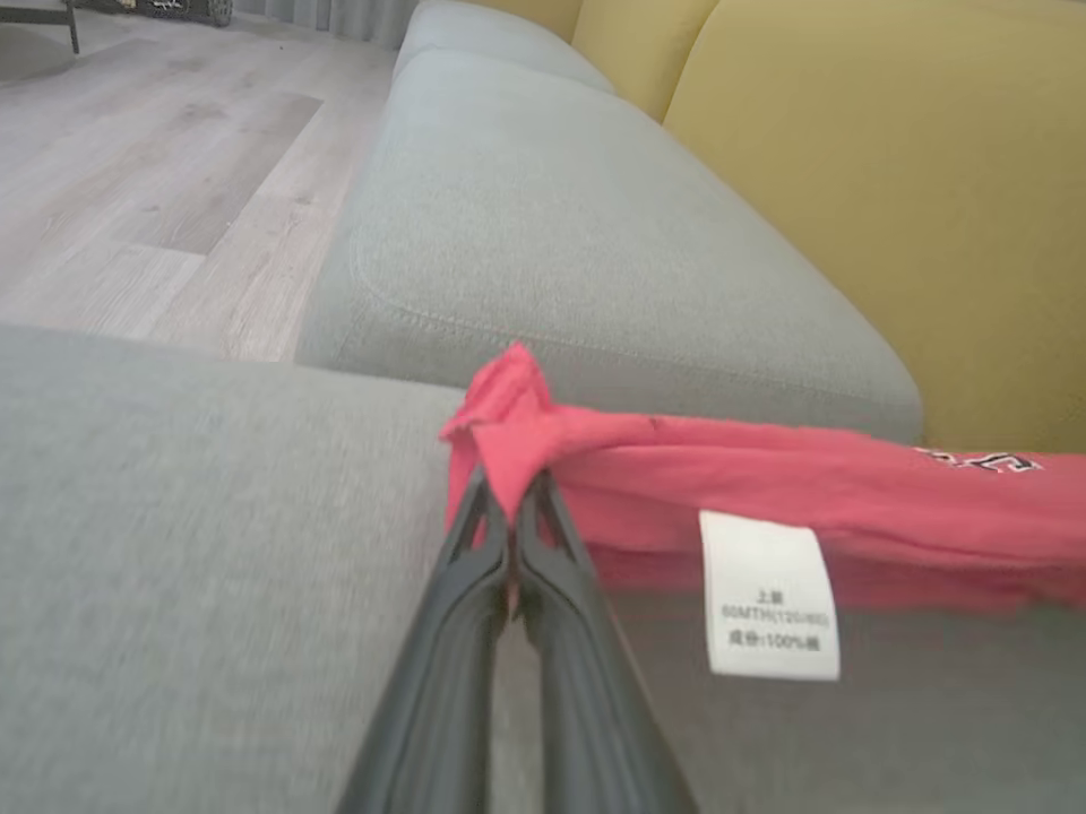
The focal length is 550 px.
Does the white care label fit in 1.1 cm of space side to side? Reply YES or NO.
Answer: NO
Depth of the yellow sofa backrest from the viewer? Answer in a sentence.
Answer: It's roughly 53.2 cm from the lens.
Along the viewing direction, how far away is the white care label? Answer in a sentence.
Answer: The white care label sits about 10.8 cm away.
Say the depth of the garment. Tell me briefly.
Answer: Somewhere near 12.6 cm.
